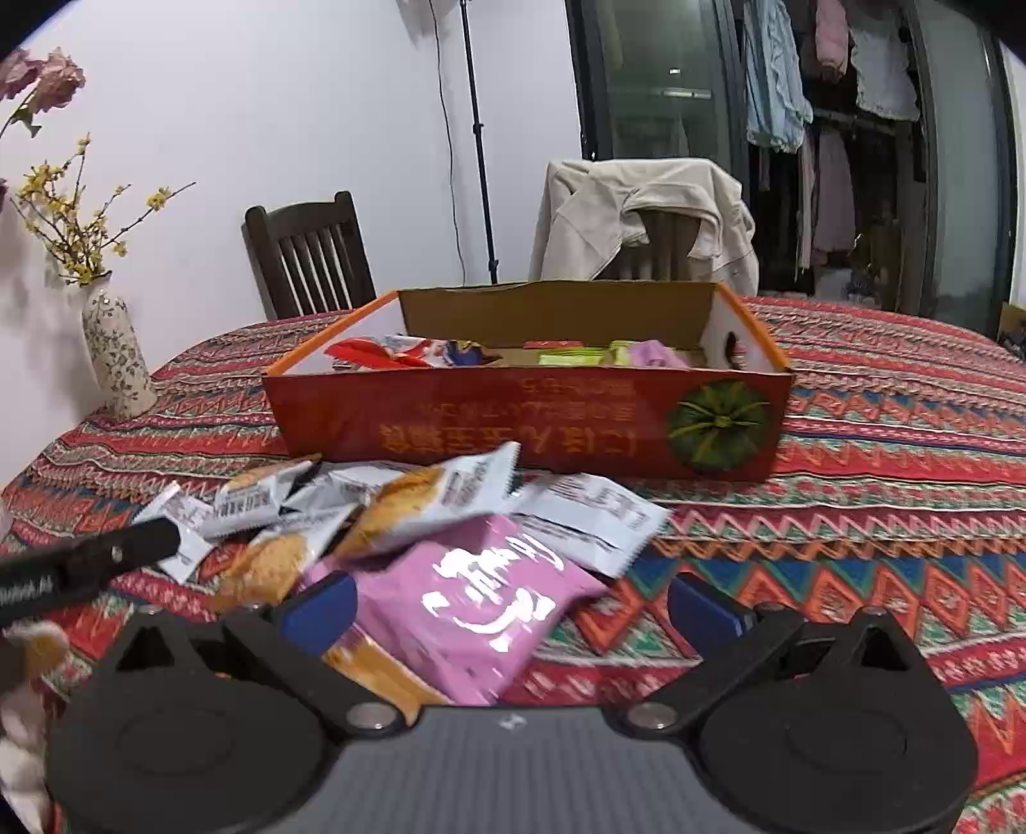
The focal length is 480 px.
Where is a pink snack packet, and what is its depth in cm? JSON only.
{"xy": [465, 609], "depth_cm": 16.3}
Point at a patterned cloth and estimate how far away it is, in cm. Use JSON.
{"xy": [896, 493], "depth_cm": 22.5}
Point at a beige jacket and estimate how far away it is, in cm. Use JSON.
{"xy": [589, 215], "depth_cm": 104.2}
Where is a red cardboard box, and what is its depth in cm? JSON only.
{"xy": [710, 421], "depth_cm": 23.7}
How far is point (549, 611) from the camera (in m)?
0.172
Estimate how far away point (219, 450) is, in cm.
35.6
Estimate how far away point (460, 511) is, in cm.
18.0
